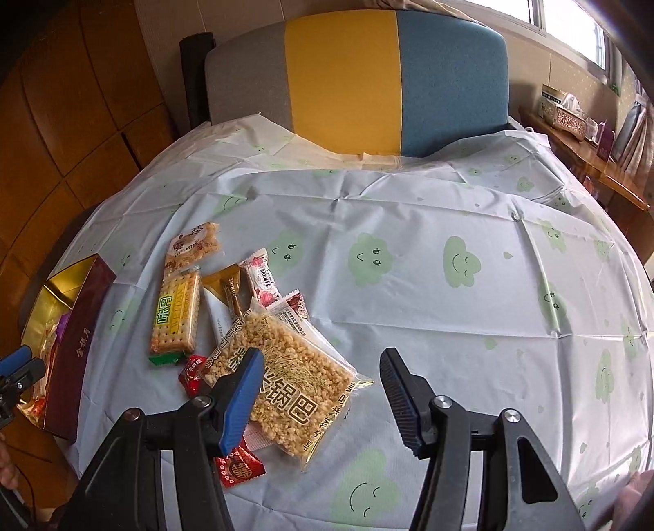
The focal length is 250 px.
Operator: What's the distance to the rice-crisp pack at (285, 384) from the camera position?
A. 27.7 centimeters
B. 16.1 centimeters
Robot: B.
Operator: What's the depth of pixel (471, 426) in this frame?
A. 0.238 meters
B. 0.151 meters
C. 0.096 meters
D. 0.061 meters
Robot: D.
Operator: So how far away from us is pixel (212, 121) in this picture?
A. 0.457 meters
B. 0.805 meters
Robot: B.
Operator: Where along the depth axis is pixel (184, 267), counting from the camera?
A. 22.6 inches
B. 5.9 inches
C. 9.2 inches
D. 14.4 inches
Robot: C.
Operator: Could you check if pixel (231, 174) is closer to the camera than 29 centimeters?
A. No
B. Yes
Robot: A.
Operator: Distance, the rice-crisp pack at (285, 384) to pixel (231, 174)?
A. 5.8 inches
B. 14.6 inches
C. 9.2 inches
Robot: B.
